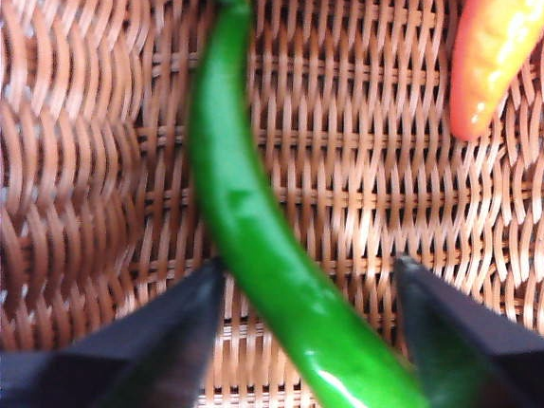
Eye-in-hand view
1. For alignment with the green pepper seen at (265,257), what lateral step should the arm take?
left: 0.012 metres
